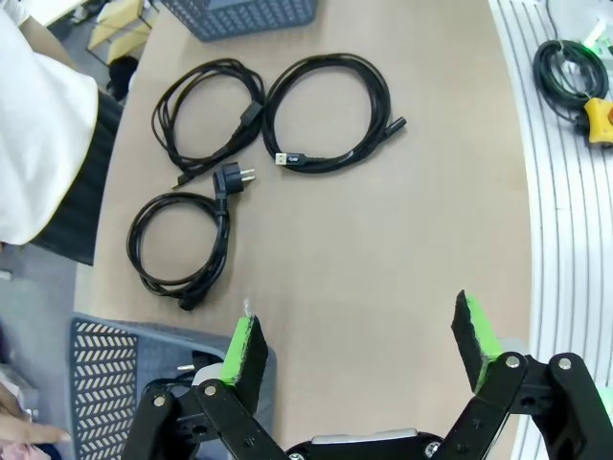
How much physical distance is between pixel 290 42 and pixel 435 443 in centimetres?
50.9

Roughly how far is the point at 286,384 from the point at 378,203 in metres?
0.23

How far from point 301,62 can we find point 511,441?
53.6 cm

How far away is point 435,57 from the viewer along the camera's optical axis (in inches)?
15.59

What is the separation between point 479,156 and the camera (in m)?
0.36

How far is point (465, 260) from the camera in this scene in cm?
34.7

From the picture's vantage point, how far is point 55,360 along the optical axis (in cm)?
164.9

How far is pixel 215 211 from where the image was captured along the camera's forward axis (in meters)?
0.41

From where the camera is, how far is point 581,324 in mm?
409

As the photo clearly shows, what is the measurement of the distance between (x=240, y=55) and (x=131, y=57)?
68.10 inches

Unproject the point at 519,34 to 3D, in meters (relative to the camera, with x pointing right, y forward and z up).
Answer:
(0.390, 0.478, 0.371)

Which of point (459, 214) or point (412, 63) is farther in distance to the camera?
point (412, 63)

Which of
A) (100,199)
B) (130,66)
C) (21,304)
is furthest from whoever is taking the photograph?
(21,304)

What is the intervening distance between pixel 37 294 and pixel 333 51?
2339mm

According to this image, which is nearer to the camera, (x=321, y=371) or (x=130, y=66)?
(x=321, y=371)

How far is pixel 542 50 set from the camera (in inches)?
17.78

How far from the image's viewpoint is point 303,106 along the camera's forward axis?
16.79 inches

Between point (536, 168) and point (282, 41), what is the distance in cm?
44.1

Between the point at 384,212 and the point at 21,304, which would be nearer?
the point at 384,212

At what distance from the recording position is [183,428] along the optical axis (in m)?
0.09

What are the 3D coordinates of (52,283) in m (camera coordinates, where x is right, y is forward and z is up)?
(-1.588, 1.736, -0.296)

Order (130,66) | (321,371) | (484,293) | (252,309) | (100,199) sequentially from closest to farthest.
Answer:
1. (484,293)
2. (321,371)
3. (252,309)
4. (100,199)
5. (130,66)

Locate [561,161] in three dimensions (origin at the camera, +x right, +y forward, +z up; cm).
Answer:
(41.7, 45.6, 12.2)
